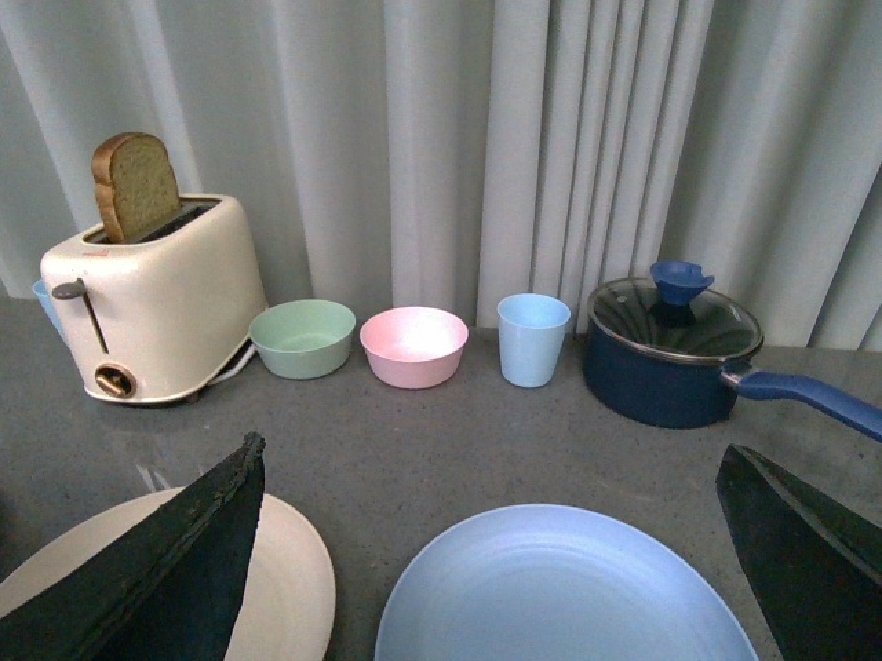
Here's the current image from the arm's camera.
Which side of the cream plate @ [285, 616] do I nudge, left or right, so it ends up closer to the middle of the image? left
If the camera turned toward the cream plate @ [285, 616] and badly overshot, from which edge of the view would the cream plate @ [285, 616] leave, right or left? right
